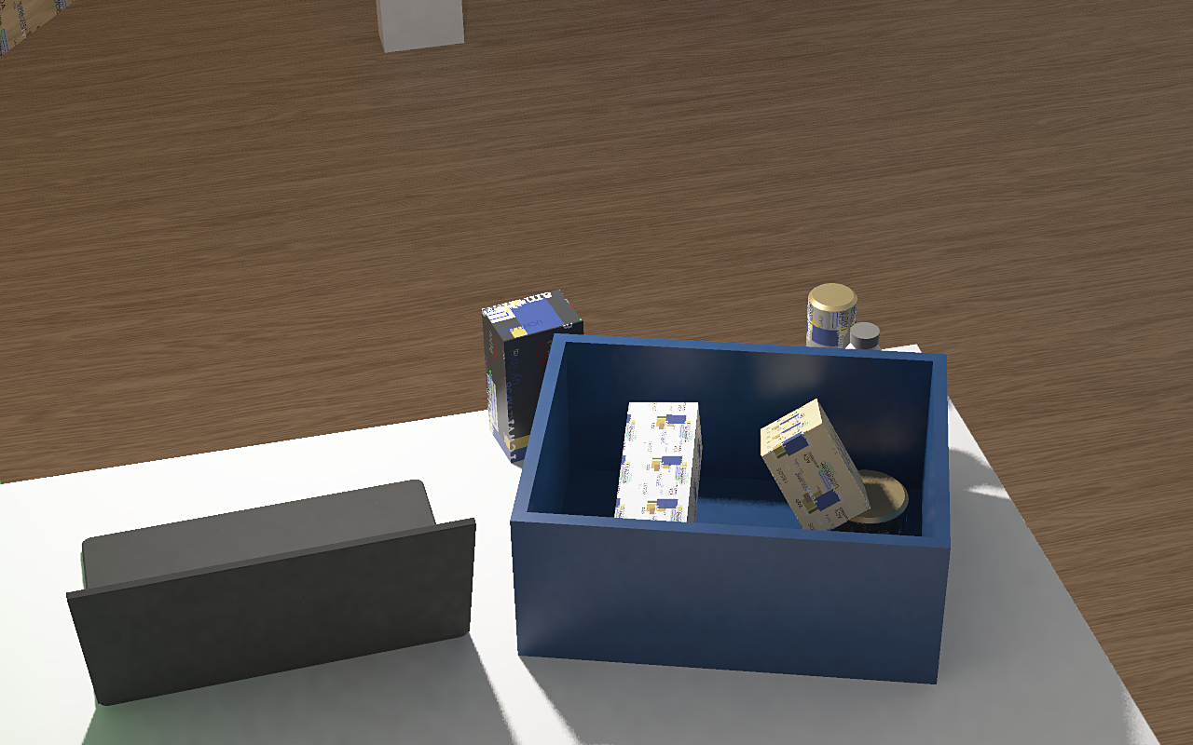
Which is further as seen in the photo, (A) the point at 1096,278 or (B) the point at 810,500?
(A) the point at 1096,278

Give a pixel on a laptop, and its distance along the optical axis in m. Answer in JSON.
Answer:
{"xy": [270, 591], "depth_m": 1.886}

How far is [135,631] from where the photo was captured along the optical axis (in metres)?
1.886

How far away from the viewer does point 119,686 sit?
1972 mm

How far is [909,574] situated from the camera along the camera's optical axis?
1922mm

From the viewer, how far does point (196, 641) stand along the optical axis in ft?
6.337

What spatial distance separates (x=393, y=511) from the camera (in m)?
2.202

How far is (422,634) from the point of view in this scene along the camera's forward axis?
6.693ft

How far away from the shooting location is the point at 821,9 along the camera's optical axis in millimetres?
4963

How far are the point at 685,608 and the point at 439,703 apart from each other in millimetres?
249

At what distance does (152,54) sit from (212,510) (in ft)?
9.296

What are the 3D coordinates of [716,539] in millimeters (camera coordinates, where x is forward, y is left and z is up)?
(1926, -109, -152)

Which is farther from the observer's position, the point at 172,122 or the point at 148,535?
the point at 172,122

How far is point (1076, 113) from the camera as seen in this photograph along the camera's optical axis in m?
4.543

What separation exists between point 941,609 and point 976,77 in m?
2.920

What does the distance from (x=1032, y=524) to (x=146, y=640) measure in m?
1.909

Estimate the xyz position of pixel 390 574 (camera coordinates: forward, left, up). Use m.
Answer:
(1.915, 0.186, -0.182)

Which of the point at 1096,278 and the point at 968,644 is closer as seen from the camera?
the point at 968,644
